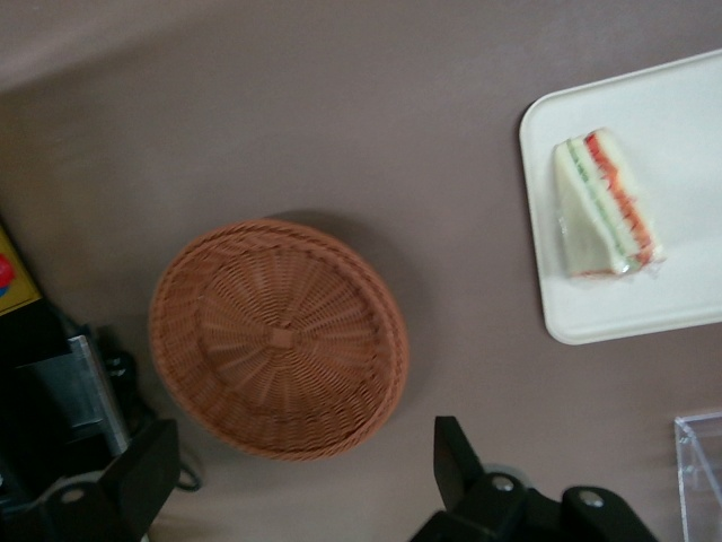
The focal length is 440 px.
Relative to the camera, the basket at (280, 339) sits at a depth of 52.1 cm.
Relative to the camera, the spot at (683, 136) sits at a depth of 41.7 cm.
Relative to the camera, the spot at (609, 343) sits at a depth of 49.1 cm.
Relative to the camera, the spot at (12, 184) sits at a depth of 51.6 cm.
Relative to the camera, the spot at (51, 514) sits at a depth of 9.2 cm.
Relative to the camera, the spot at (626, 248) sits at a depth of 36.5 cm.
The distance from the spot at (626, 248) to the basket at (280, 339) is 36.9 cm.
